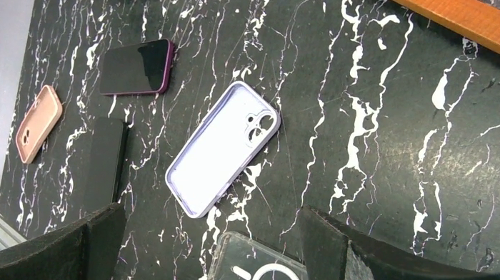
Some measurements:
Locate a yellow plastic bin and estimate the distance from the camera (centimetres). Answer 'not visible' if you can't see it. not visible
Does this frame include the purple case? Yes.
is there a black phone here Yes.
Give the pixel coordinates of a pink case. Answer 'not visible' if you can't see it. (38, 122)
